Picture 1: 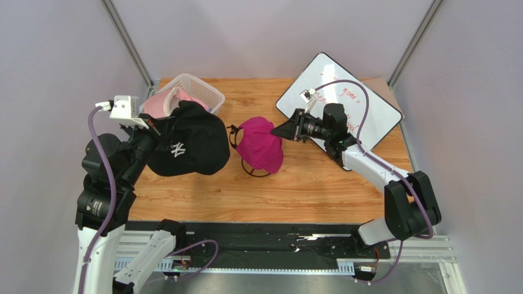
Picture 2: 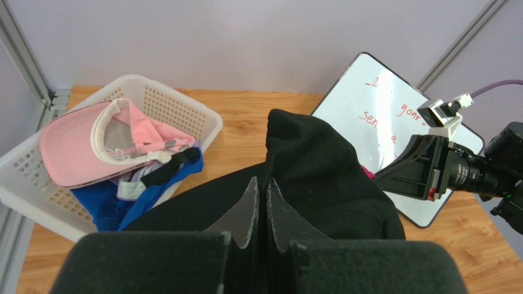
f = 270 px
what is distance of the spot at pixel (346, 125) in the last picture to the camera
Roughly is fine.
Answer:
The camera is 704 mm from the spot at pixel (346, 125) in the last picture.
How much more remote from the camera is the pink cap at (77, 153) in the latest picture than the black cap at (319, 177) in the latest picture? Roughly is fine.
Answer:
The pink cap at (77, 153) in the latest picture is farther by 310 mm.
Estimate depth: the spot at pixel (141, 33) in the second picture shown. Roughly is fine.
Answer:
It's 620 mm away.
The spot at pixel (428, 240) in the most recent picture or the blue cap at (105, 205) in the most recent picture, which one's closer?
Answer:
The blue cap at (105, 205) in the most recent picture.
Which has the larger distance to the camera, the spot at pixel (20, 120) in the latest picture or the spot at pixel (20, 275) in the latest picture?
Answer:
The spot at pixel (20, 120) in the latest picture, by depth.
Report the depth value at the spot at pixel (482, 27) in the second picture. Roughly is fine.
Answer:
800 mm.
